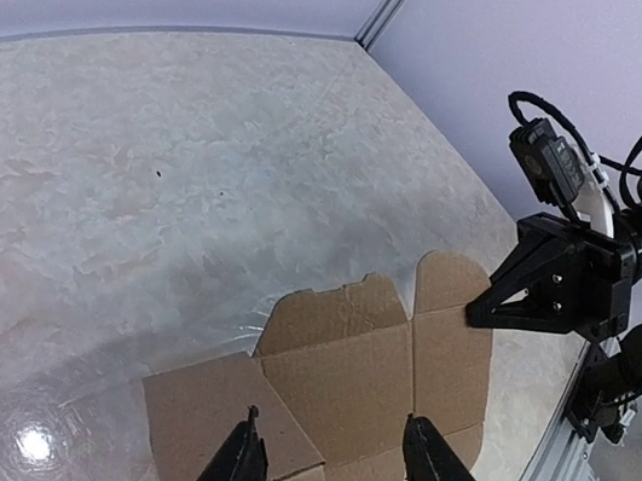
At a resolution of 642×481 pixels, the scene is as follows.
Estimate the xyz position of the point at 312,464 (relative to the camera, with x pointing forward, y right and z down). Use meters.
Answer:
(0.142, -0.003, 0.082)

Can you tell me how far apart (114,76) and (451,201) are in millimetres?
485

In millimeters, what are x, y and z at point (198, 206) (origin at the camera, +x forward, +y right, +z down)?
(382, -112, -31)

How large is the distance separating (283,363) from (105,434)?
5.22 inches

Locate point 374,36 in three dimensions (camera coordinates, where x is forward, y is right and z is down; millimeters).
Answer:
(853, 115, -442)

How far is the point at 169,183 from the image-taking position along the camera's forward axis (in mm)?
379

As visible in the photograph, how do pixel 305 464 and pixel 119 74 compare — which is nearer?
pixel 305 464

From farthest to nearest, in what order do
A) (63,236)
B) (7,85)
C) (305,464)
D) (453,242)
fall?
(453,242) > (7,85) > (63,236) > (305,464)

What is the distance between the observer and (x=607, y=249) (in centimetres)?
23.3

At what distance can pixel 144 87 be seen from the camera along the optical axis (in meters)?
0.433

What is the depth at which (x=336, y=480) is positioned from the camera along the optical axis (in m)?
0.258

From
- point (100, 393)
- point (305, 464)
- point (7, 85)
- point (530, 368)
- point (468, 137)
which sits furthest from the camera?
point (468, 137)

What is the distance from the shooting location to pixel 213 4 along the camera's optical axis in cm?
56.4

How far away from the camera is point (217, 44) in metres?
0.552

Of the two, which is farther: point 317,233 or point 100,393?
point 317,233

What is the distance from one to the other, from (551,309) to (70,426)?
0.325 m

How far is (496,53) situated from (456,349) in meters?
0.638

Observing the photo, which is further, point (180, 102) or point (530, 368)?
point (530, 368)

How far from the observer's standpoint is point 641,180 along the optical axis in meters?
0.252

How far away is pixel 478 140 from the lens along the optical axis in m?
0.769

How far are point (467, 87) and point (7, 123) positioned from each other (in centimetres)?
74.7

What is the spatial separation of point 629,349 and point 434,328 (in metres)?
0.408

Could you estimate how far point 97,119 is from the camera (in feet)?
1.228
